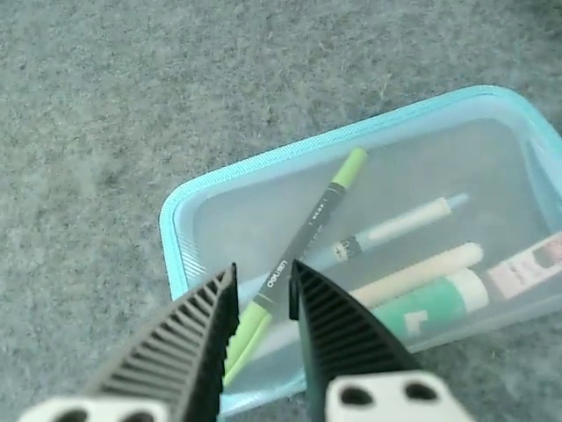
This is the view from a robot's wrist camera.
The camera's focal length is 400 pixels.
Point (316, 106) appears at a camera distance of 22.4 centimetres.
Looking at point (445, 163) and point (394, 406), the camera sits closer to point (394, 406).
Point (11, 367) lies at roughly 21.1 centimetres from the camera.
The z-distance from the camera to point (36, 150) is 24.5 centimetres.
The z-distance from the camera to point (209, 315) is 8.9 centimetres.
The depth of point (231, 151) is 22.5 centimetres.
